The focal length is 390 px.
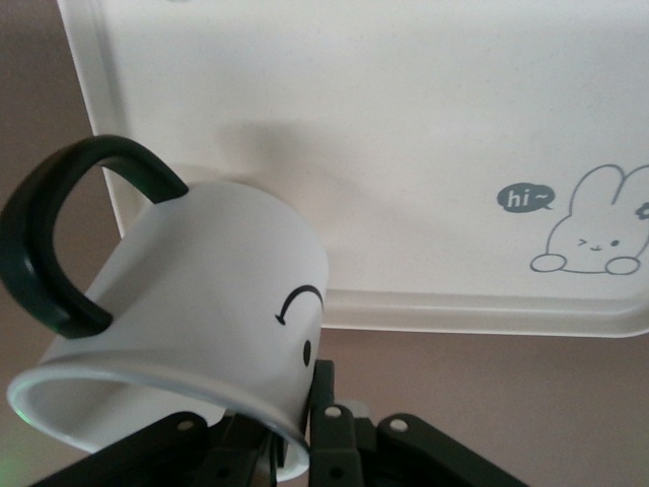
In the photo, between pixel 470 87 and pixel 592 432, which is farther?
pixel 592 432

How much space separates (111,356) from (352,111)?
0.133 m

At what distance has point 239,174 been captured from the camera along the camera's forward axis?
0.190 meters

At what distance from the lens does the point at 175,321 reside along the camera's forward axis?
111mm

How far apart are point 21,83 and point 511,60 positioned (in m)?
0.212

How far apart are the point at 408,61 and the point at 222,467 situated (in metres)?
0.159

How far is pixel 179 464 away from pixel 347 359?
15.8cm

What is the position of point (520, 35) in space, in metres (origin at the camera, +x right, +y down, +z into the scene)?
(0.078, -0.086, 0.158)

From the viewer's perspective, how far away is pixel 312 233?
17.8 centimetres

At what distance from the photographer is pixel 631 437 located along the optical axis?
0.292 meters

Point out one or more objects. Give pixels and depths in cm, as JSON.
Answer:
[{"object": "cup", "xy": [204, 305], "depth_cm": 11.7}]

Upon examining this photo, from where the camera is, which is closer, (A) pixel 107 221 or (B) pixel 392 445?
(B) pixel 392 445

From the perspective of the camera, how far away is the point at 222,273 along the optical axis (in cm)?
12.8

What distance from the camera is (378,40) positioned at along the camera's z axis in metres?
0.159

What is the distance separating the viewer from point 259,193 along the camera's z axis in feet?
0.532

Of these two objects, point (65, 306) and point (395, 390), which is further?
point (395, 390)

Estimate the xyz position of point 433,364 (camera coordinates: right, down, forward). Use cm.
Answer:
(6.9, 7.6, 25.6)

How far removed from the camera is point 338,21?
0.511ft
